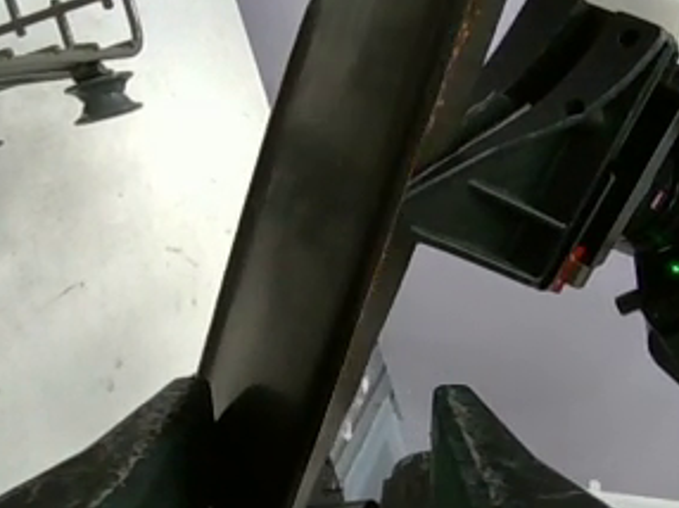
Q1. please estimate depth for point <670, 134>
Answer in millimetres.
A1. 340 millimetres

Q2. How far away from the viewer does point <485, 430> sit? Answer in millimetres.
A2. 116 millimetres

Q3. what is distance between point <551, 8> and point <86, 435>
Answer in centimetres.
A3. 30.2 centimetres

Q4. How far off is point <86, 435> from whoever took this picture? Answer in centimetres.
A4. 46.9 centimetres

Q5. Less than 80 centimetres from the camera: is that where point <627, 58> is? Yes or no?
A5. yes

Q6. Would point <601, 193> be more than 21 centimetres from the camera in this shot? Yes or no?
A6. yes

